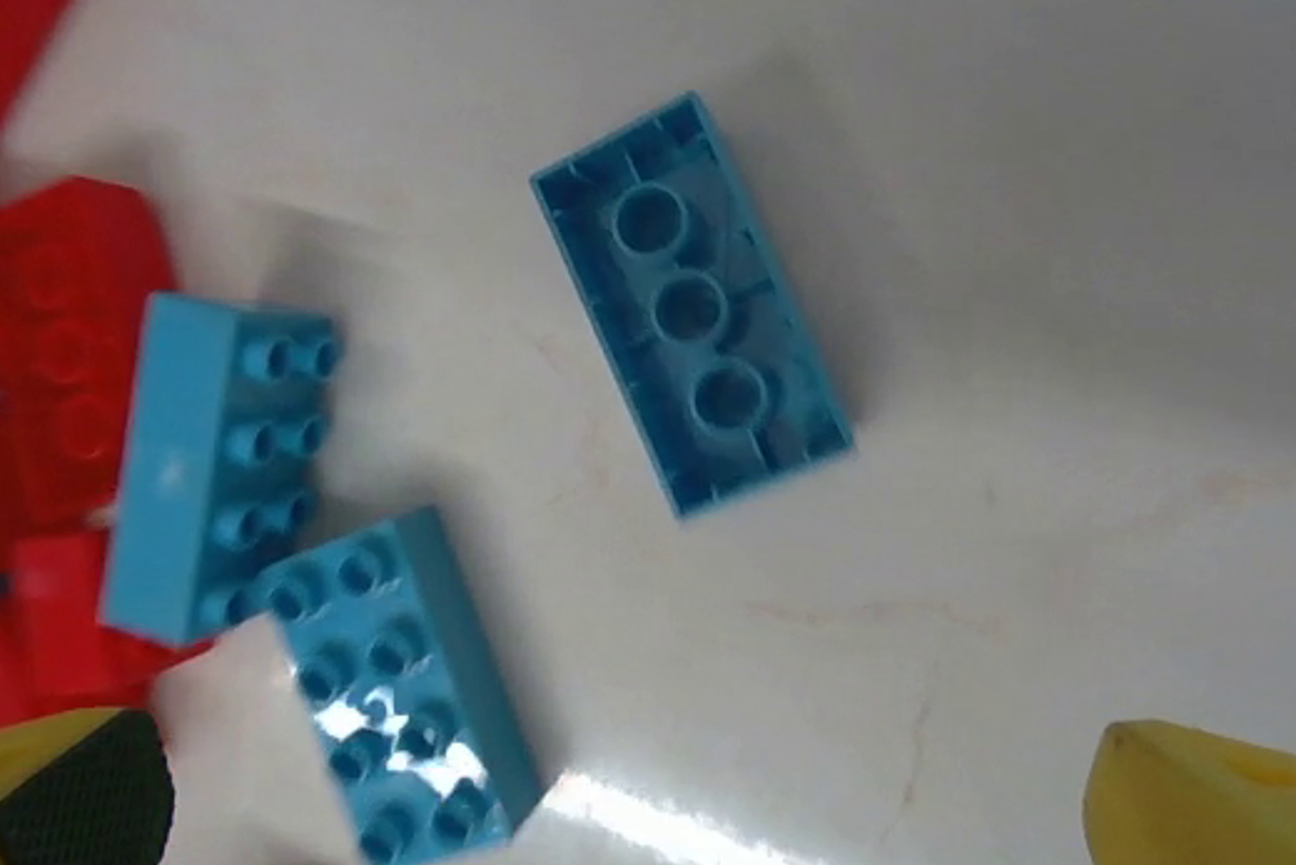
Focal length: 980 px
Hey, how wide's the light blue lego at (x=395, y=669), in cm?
3.5 cm.
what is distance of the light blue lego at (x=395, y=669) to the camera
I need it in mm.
182 mm.
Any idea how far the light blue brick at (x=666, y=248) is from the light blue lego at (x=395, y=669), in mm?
92 mm.
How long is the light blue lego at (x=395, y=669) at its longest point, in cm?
6.2 cm.
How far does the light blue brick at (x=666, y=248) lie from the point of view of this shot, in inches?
6.6 in.
